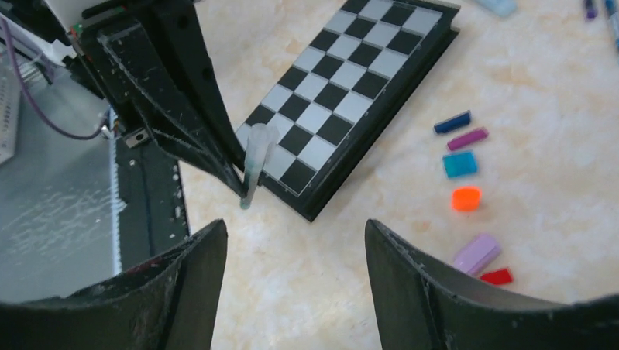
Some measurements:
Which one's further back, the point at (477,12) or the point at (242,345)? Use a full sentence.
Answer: Of the point at (477,12) and the point at (242,345), the more remote from the camera is the point at (477,12).
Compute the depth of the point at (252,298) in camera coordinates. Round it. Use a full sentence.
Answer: In this image, the depth of the point at (252,298) is roughly 39 centimetres.
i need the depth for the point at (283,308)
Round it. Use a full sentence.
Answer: The point at (283,308) has a depth from the camera of 37 centimetres.
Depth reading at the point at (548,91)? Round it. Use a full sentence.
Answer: Measured from the camera, the point at (548,91) is 37 centimetres away.
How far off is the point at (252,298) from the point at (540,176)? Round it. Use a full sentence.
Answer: From the point at (540,176) to the point at (252,298) it is 34 centimetres.
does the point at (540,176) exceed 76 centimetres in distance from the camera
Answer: no
